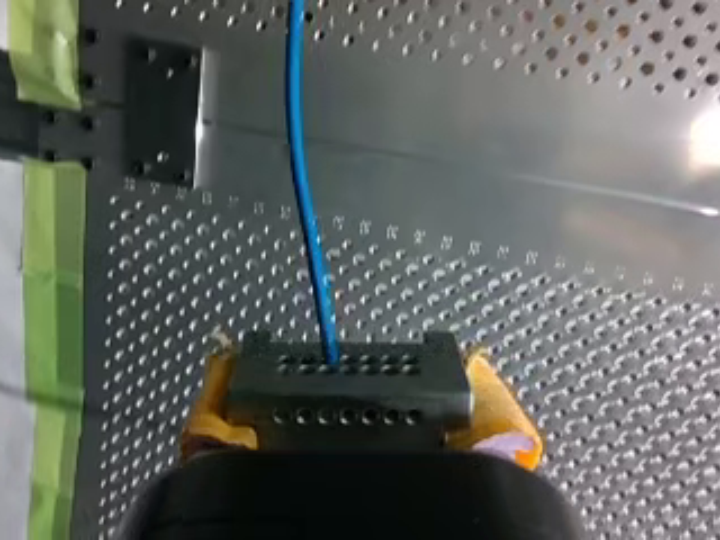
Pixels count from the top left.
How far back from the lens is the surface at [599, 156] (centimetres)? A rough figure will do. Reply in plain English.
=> The camera is separated from the surface at [599, 156] by 46 centimetres.
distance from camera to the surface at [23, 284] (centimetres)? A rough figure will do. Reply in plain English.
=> Relative to the camera, the surface at [23, 284] sits at a depth of 54 centimetres.
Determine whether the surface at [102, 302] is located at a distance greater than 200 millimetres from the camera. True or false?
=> true
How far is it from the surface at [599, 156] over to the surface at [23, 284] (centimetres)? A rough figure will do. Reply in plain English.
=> The distance separating the surface at [599, 156] and the surface at [23, 284] is roughly 45 centimetres.
